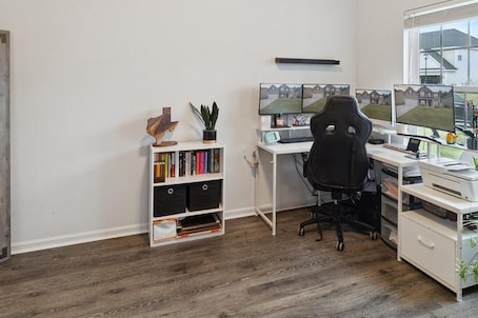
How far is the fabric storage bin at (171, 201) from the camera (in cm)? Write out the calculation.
Endpoints: (153, 200), (186, 200)
Actual size ≈ 28.7 cm
Apparent size = 186 - 153 = 33 px
Focal length ≈ 330 px
Distance = focal length · actual size / apparent size = 330 · 28.7 / 33 = 287.0 cm
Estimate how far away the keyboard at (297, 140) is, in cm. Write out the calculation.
Endpoints: (278, 141), (312, 138)
Actual size ≈ 35.9 cm
Apparent size = √((312 - 278)² + (141 - 138)²) = 34 px
Distance = focal length · actual size / apparent size = 330 · 35.9 / 34 = 348.4 cm
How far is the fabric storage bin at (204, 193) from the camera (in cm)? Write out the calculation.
Endpoints: (187, 195), (222, 195)
Actual size ≈ 31.2 cm
Apparent size = 222 - 187 = 35 px
Distance = focal length · actual size / apparent size = 330 · 31.2 / 35 = 294.2 cm
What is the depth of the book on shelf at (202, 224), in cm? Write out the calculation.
Endpoints: (177, 228), (222, 222)
Actual size ≈ 40.8 cm
Apparent size = √((222 - 177)² + (228 - 222)²) = 45 px
Distance = focal length · actual size / apparent size = 330 · 40.8 / 45 = 299.2 cm
